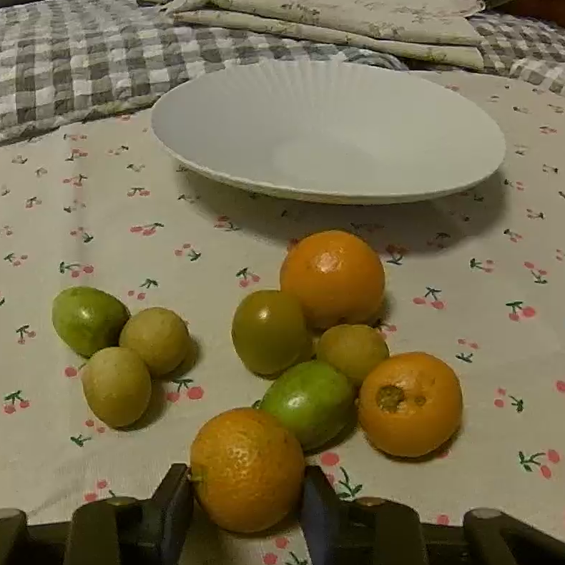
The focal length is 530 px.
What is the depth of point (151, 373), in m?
0.202
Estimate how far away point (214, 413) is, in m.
0.196
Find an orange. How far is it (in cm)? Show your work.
Pixel: (247, 463)
Opposite edges: (247, 408), (247, 533)
Span in the image = 533 − 408 = 125 px
Actual span ≈ 3.7 cm
Depth = focal length × actual span ÷ span in the image = 530 × 3.7 ÷ 125 = 15.7 cm
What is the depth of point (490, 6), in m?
0.539
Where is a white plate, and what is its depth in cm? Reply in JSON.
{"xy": [303, 131], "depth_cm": 34.4}
